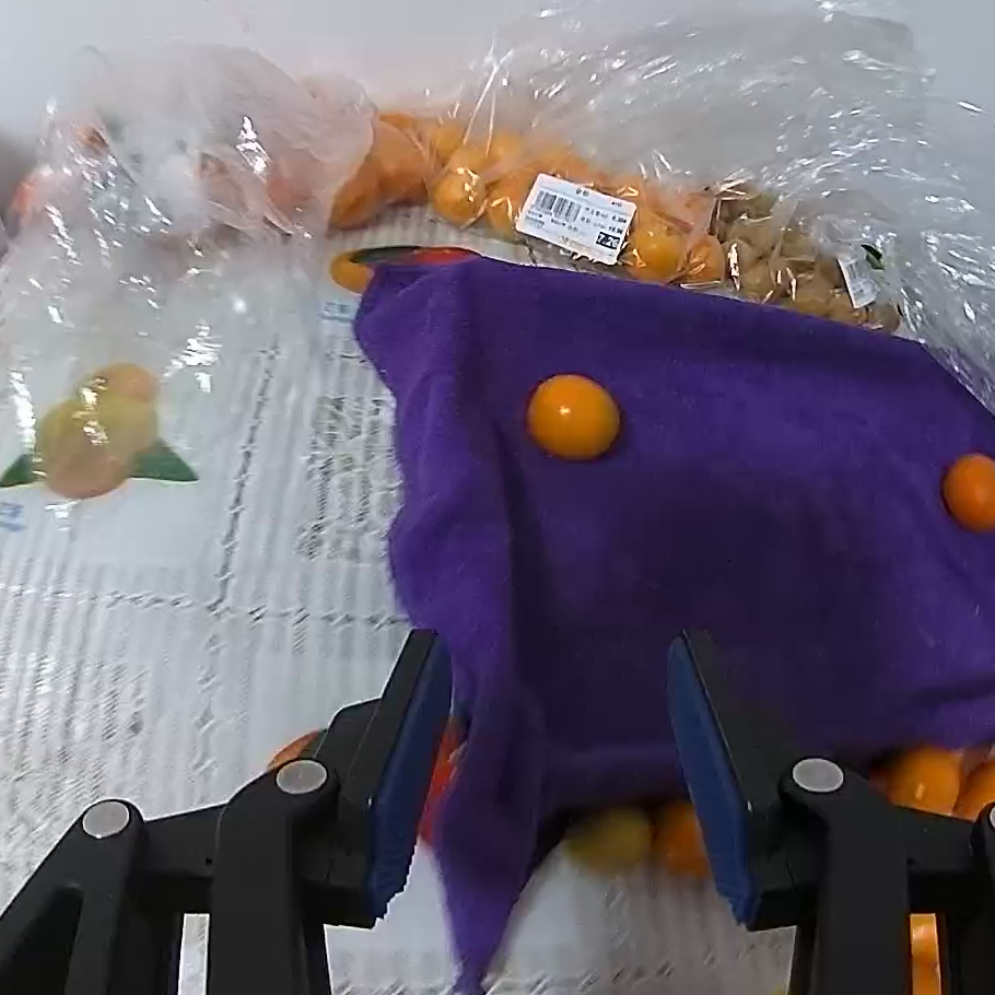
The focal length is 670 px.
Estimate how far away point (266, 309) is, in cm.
27.8
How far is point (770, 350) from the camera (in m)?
0.323
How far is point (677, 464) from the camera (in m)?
0.281
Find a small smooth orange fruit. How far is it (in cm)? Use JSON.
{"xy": [574, 417], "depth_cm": 24.8}
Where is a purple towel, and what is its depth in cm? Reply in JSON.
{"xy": [763, 501], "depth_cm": 28.1}
